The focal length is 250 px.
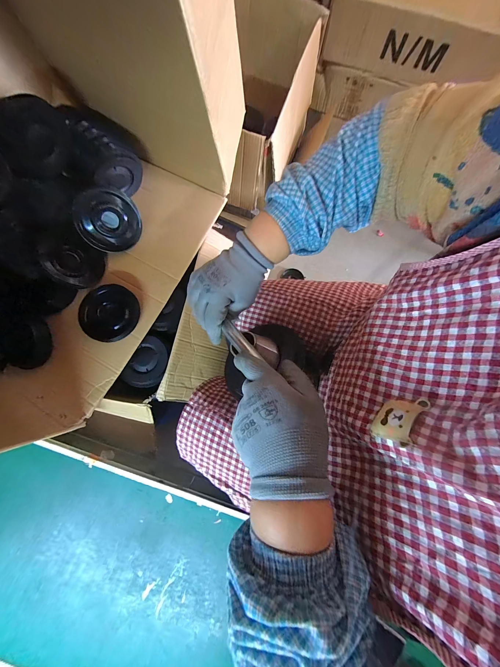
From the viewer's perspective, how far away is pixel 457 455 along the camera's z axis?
161 millimetres

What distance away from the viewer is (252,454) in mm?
206

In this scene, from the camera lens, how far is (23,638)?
41.8cm

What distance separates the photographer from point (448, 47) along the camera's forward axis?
87.2cm

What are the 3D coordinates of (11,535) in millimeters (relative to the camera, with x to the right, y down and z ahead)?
(-437, 371, 453)

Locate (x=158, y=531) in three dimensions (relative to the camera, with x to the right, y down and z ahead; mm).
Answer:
(-166, 360, 450)

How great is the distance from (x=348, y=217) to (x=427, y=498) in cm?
28.2

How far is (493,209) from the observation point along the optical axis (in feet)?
0.601

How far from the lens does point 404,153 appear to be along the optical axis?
0.242 metres

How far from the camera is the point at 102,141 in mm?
489

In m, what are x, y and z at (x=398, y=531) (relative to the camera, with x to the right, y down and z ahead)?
(0.114, 0.152, 0.190)

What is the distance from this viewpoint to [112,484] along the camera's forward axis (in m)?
0.462

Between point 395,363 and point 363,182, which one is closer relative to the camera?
point 395,363

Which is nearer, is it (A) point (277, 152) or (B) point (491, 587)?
(B) point (491, 587)

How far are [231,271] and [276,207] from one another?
0.308ft

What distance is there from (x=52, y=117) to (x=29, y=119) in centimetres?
3.5

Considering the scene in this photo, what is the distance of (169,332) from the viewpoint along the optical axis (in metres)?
0.599

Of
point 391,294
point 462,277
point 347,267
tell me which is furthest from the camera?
point 347,267

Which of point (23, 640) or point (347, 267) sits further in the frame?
point (347, 267)

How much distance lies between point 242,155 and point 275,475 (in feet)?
2.586

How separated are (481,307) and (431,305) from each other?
0.035m

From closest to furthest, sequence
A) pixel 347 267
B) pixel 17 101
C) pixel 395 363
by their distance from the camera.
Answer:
pixel 395 363 < pixel 17 101 < pixel 347 267

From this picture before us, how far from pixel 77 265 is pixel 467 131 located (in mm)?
636
